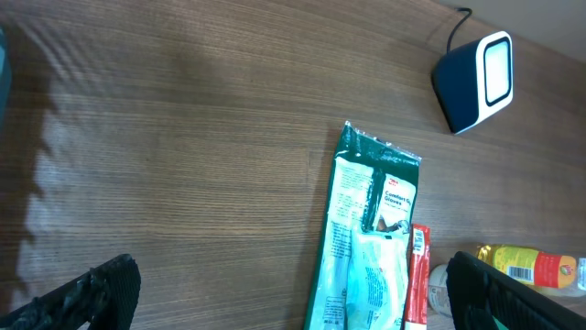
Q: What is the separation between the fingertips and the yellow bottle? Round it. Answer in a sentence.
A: The Euclidean distance from the gripper fingertips to the yellow bottle is 43 centimetres.
